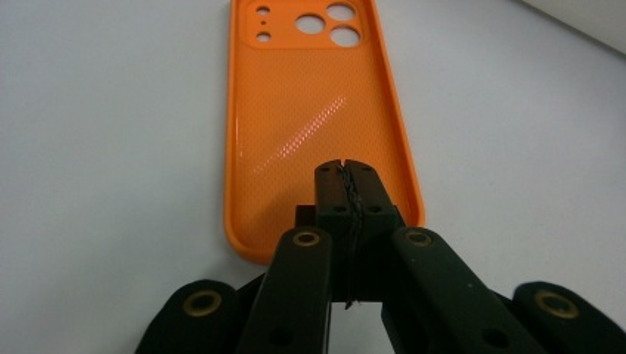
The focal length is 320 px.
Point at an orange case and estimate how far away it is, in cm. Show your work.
Position in the image: (313, 108)
Endpoints: (228, 131), (403, 131)
Size in pixels = 403 - 228 = 175 px
Physical size ~ 7.7 cm
Depth = focal length * physical size / size in pixels = 320 * 7.7 / 175 = 14.1 cm
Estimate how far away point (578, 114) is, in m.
0.160
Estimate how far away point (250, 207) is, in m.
0.127
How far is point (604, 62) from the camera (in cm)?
17.8
